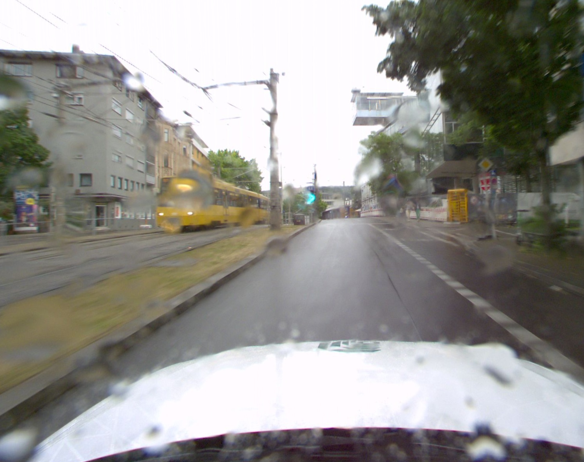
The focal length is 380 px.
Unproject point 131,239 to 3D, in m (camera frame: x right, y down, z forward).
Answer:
(-7.24, 0.33, 18.77)

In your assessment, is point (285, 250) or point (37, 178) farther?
point (37, 178)

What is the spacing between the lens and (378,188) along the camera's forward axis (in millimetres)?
49153

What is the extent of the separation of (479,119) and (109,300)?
9594 mm

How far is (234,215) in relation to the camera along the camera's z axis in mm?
31975

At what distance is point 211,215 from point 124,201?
2331 centimetres

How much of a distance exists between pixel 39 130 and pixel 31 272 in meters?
37.1

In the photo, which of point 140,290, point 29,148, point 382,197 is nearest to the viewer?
point 140,290

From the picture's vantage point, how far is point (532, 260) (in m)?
8.44

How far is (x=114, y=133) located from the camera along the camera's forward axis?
42432 mm

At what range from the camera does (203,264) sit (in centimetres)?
904

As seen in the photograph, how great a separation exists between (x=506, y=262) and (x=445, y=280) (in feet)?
9.45

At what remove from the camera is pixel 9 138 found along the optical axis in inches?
1322

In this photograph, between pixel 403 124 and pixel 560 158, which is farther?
pixel 403 124

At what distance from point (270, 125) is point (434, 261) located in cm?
1119

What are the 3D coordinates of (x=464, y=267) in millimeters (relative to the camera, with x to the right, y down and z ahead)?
(4202, 866, 8735)

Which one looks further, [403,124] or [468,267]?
[403,124]

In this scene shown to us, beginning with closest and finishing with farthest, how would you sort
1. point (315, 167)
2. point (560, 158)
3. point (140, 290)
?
point (140, 290) → point (560, 158) → point (315, 167)

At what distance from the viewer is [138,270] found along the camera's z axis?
866 cm

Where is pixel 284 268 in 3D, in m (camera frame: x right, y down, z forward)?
(-0.11, 0.84, 9.10)

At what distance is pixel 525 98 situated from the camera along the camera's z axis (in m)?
9.49

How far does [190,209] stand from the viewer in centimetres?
2390

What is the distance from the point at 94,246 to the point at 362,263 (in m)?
11.9
